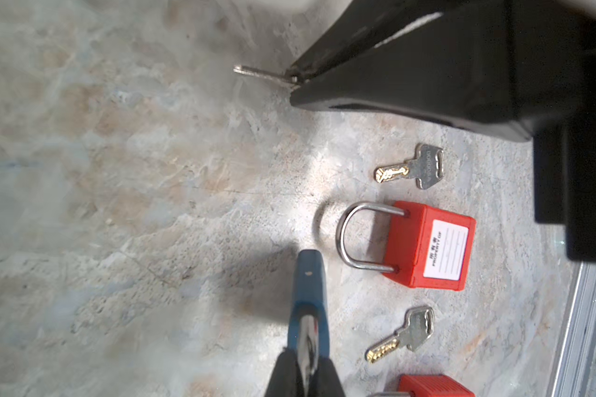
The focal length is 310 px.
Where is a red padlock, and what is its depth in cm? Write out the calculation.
Location: (431, 234)
Edges: (396, 281), (411, 202)
Apparent span = √((411 − 396)² + (281 − 202)²) = 80 px
True span ≈ 3.8 cm
Depth = focal length × true span ÷ apparent span = 310 × 3.8 ÷ 80 = 14.7 cm
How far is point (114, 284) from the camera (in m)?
0.11
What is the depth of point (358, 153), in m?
0.15
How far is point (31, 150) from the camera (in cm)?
9.5
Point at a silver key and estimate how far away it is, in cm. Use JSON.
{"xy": [412, 335], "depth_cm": 18.4}
